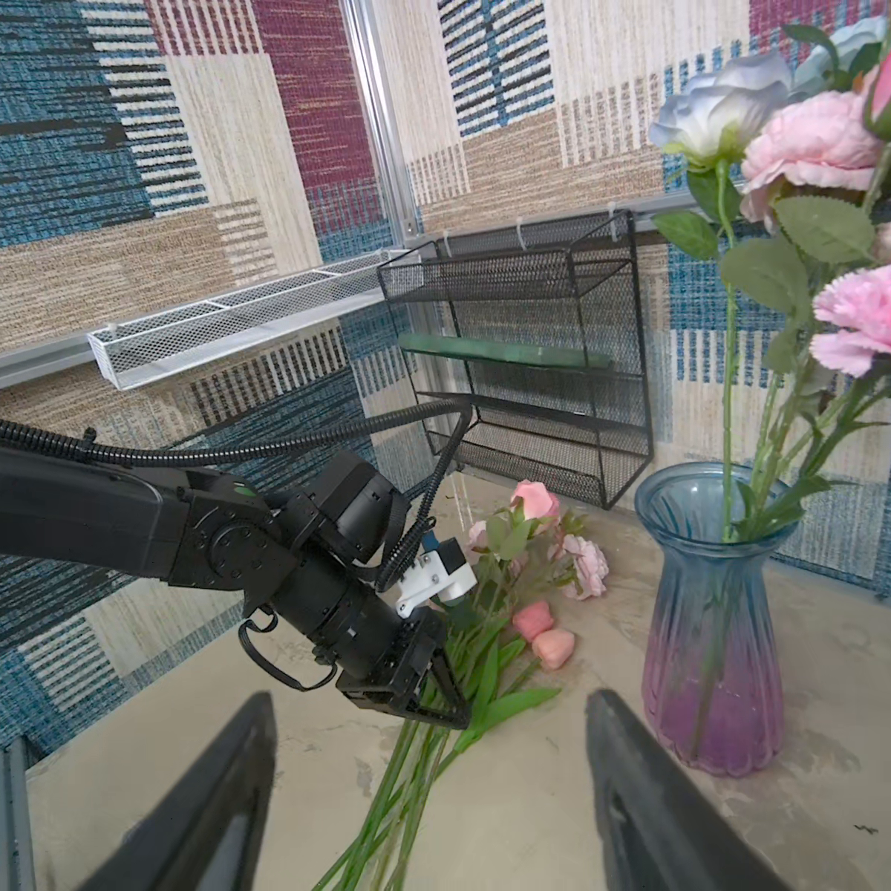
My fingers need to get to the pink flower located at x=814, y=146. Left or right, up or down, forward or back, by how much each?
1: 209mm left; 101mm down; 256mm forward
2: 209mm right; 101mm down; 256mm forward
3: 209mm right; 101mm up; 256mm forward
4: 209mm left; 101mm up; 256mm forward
3
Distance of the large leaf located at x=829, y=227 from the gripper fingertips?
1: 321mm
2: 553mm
1
